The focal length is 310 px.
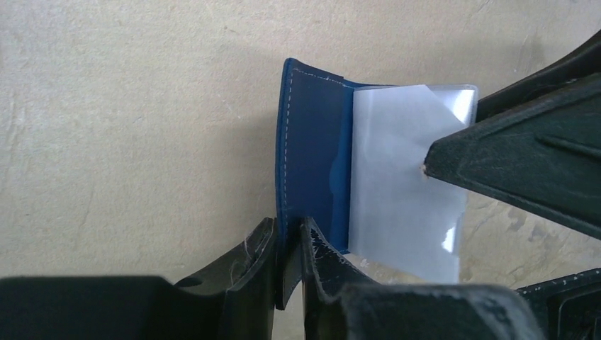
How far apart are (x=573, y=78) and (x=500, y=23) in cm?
11.6

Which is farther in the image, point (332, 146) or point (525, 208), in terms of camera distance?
point (332, 146)

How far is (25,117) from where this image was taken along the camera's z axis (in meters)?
0.130

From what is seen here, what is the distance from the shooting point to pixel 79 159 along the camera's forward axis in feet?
0.454

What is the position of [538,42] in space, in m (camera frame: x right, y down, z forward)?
(0.180, -0.101, 0.233)

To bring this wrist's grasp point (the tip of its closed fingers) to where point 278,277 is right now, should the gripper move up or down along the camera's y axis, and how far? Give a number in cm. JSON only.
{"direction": "down", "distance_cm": 1.8}

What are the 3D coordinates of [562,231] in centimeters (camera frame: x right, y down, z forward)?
(22.6, 5.1, 26.5)

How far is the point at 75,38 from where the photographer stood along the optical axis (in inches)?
5.26

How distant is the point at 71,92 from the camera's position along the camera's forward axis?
0.135m

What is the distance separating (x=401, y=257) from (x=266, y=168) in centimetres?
8.4

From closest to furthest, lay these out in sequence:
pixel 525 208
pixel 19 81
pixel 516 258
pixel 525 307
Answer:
pixel 525 307
pixel 525 208
pixel 19 81
pixel 516 258

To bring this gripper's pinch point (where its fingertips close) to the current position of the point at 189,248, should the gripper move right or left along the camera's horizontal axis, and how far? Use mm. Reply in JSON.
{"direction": "left", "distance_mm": 53}

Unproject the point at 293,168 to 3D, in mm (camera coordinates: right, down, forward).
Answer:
(-5, -2, 128)

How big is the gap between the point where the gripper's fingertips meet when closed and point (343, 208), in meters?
0.031

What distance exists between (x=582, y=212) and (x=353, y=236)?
0.309 ft

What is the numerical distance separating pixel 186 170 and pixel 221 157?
1.8 cm

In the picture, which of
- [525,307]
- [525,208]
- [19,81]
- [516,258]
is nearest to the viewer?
[525,307]

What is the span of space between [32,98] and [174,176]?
6.6cm

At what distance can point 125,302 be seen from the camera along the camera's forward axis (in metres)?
0.032

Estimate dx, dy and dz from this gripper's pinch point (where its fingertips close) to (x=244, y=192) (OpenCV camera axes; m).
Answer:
(-0.025, -0.014, 0.018)

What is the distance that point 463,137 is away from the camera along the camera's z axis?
0.104 metres

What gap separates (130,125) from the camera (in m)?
0.144

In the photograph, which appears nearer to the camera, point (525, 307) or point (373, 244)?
point (525, 307)

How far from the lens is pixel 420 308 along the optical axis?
0.031 metres

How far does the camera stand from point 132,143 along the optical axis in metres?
0.145

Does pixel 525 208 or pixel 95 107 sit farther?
pixel 95 107

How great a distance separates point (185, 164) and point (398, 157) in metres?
0.105
